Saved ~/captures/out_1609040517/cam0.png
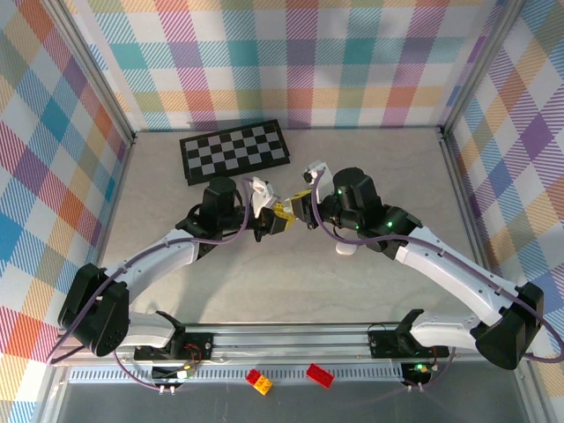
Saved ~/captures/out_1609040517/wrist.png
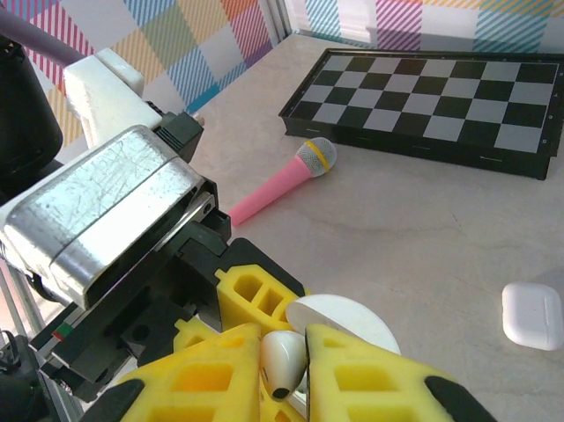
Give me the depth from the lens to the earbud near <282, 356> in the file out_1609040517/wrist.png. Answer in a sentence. The camera is 3.3in from the earbud near <282, 356> in the file out_1609040517/wrist.png.
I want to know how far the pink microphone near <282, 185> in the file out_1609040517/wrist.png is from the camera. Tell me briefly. That's 18.7in.
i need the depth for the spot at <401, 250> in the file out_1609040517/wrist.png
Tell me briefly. About 15.7in from the camera.
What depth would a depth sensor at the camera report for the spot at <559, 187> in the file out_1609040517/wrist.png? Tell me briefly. 15.2in or so.
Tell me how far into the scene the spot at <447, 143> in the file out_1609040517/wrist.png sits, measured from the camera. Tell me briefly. The depth is 16.6in.
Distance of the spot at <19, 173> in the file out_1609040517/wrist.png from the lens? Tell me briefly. Around 5.8in.
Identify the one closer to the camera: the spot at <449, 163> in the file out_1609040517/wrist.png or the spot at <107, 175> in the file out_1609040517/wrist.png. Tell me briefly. The spot at <107, 175> in the file out_1609040517/wrist.png is nearer.
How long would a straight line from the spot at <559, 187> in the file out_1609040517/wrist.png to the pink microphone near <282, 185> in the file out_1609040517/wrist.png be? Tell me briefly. My estimate is 12.8in.
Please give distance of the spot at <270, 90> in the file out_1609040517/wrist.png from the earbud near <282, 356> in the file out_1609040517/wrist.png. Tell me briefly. I'd say 25.1in.
